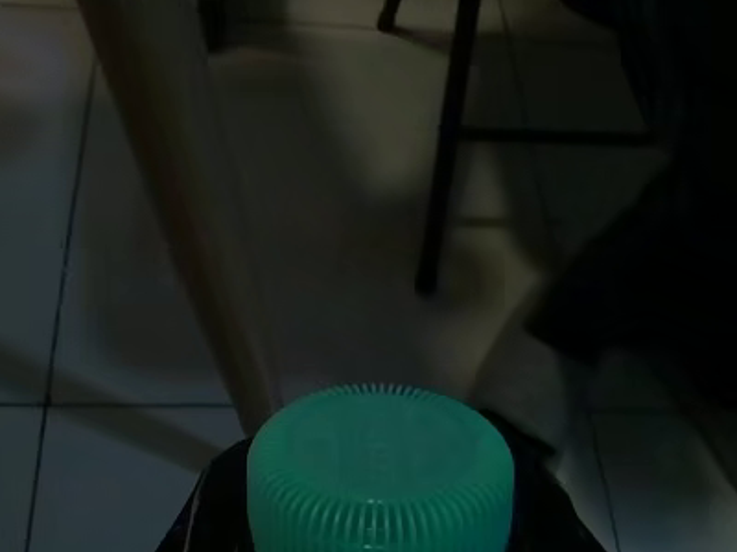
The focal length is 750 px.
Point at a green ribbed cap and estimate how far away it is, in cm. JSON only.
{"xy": [382, 503], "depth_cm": 6.4}
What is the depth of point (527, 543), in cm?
6.9
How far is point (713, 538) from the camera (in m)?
0.636
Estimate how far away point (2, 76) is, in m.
0.832
